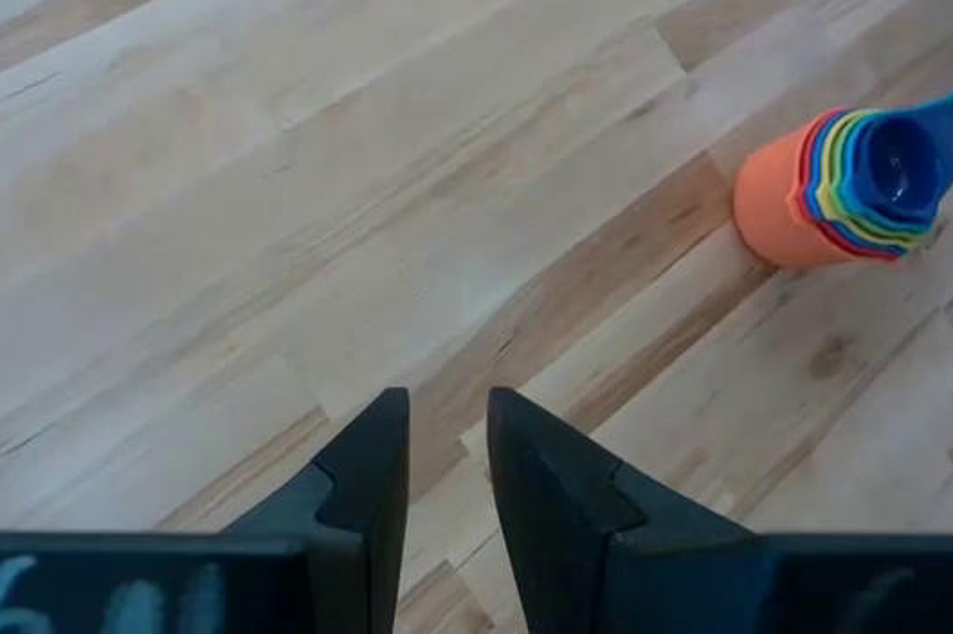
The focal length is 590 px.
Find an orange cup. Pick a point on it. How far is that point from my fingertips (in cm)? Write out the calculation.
Where the fingertips would meet: pixel (456, 417), depth: about 11.0 cm
Orange cup: pixel (784, 238), depth: about 32.1 cm
Forward = object depth - fingertip depth = 32.1 - 11.0 = 21.1 cm
Right of the fingertips: about 20.2 cm
Down from the fingertips: about -6.1 cm
Distance = sqrt(forward^2 + right^2 + down^2) = sqrt(21.1^2 + 20.2^2 + (-6.1)^2) = 29.8 cm
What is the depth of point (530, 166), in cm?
32.7
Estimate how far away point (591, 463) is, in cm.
7.5
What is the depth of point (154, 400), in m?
0.268
